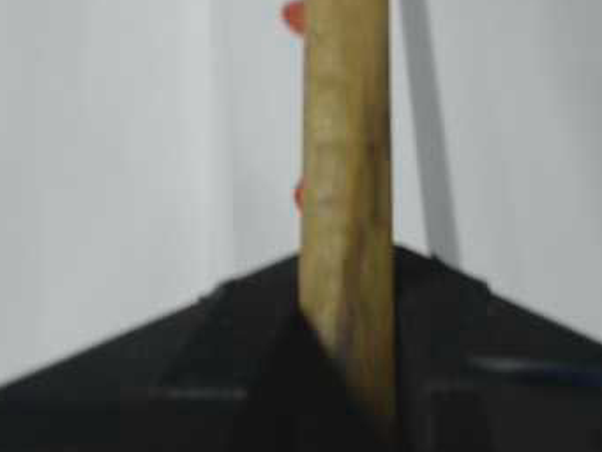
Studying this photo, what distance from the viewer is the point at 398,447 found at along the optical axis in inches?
4.54

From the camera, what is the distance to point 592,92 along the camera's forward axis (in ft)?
1.210

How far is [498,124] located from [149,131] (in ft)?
0.361

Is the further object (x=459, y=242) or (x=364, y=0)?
(x=459, y=242)

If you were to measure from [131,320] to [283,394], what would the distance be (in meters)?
0.223

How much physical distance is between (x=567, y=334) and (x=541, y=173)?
0.833 ft

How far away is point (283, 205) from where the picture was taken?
333mm

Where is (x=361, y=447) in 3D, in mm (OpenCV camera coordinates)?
(6, 22, 114)

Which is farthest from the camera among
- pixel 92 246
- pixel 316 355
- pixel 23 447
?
pixel 92 246

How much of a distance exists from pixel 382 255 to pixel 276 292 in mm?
13

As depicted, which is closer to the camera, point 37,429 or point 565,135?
point 37,429

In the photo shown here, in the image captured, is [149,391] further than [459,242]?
No

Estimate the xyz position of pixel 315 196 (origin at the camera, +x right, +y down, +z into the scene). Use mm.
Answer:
(2, -3, 122)

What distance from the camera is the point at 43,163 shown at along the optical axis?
1.150 feet

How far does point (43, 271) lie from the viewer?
33.6cm

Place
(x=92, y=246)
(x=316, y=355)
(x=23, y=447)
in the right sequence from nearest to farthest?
1. (x=23, y=447)
2. (x=316, y=355)
3. (x=92, y=246)

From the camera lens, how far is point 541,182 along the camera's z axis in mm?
355

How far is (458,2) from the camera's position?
0.384 metres

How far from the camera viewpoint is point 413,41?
37.7cm

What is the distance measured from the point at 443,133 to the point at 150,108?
0.302 ft

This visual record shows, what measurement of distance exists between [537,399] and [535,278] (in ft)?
0.832

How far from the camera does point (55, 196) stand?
346 millimetres

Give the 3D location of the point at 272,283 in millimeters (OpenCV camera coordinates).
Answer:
(-3, 6, 129)
